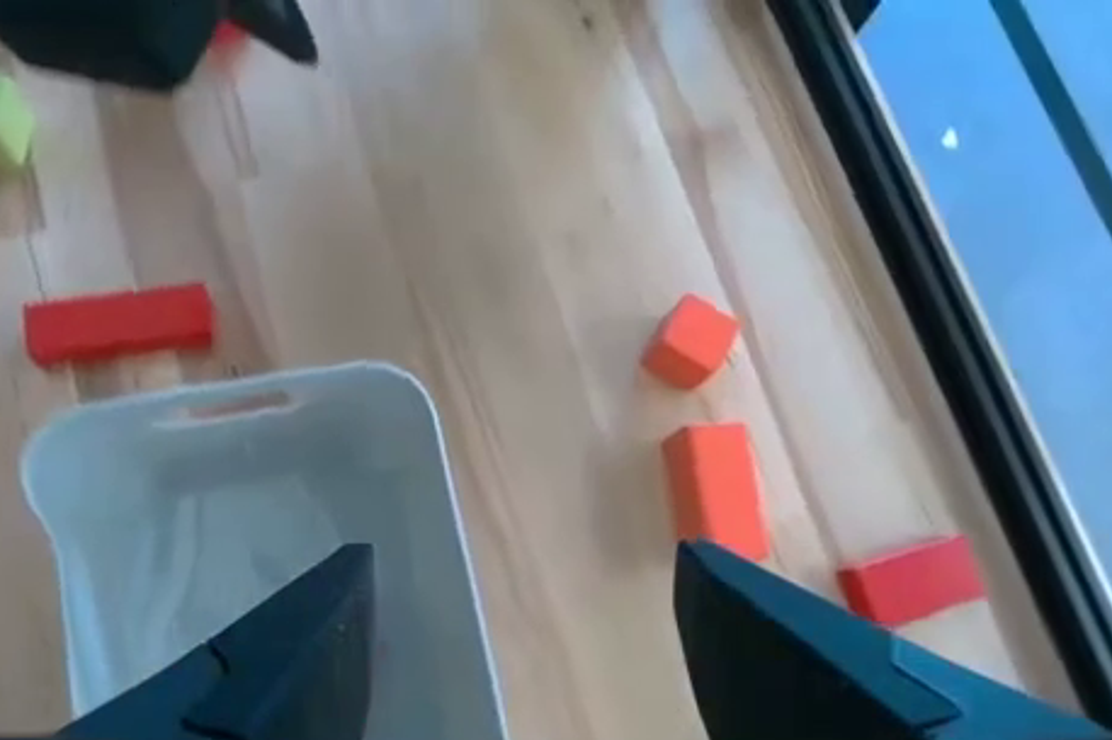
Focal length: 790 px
1. Which side of the red block at <156, 319> would you tap to send it toward the middle of the picture, right or left?
Options: right | left
left
2. Sliding the camera sideways to centre the white plastic tray at <205, 484>, which way should it move, right or left?
Options: left | right
left
